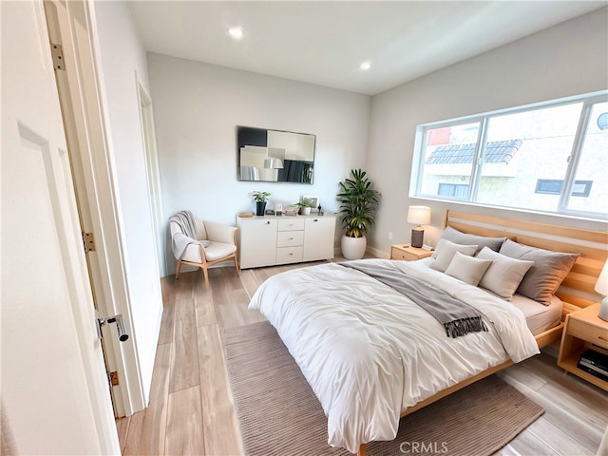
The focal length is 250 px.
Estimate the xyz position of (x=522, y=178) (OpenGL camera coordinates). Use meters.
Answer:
(2.24, 0.51, -2.61)

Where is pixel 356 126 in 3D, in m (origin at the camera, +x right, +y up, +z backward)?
(0.90, 1.72, -4.31)

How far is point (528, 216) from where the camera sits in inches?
96.0

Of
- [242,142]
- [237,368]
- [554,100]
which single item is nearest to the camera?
[237,368]

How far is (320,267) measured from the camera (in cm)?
236

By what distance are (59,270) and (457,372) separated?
5.83ft

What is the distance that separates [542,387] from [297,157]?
11.7 feet

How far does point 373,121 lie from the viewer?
430cm

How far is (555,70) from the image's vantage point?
2230 millimetres

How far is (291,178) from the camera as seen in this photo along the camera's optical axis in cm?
398

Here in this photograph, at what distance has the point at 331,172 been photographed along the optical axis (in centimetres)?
430

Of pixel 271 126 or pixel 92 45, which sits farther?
pixel 271 126

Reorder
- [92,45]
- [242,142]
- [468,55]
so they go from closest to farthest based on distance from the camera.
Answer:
[92,45]
[468,55]
[242,142]

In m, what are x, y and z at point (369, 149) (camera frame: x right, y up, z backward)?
(1.14, 1.37, -4.45)

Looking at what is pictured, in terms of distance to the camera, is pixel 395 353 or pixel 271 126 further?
pixel 271 126

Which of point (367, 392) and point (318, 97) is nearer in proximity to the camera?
point (367, 392)

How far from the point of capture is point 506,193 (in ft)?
8.95

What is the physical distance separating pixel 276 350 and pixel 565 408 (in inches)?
76.3

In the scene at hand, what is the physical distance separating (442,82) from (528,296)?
262cm

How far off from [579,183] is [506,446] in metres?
2.19

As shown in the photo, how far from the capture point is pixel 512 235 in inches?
99.0

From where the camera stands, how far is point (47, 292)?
0.49 m

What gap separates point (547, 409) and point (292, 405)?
1.61 m
